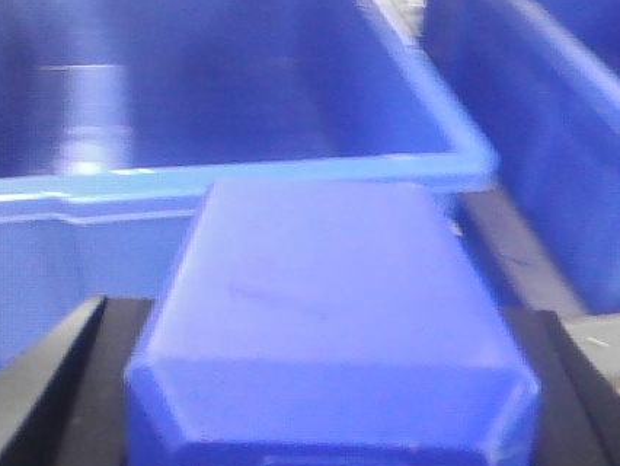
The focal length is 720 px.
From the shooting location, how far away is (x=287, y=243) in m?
0.104

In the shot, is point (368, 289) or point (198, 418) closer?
point (198, 418)

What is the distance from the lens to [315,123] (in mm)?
729

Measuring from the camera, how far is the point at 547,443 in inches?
3.32

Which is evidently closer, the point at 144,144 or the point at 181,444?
the point at 181,444

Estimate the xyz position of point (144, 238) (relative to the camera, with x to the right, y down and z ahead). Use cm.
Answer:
(-8.9, 0.3, 38.7)

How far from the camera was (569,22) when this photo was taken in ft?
2.912

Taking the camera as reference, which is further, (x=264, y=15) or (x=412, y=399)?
(x=264, y=15)

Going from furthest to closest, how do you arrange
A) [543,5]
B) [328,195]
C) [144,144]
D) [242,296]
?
[543,5]
[144,144]
[328,195]
[242,296]

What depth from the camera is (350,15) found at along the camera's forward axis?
2.021ft

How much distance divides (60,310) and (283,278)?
0.350 metres

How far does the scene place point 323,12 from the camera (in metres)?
0.696

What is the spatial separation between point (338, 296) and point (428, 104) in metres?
0.394

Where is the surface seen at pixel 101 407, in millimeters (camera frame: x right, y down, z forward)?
(-26, 22, 91)

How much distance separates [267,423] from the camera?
0.230 ft

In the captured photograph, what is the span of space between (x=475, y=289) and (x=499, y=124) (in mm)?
577

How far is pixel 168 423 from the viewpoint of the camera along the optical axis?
0.230 feet

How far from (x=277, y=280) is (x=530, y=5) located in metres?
0.548

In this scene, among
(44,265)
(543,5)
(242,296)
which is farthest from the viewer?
(543,5)

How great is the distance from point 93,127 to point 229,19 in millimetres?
202

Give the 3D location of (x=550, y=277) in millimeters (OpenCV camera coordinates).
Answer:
(182, 33, 549)

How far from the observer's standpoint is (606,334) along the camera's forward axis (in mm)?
536

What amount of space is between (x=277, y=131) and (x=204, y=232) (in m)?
0.619
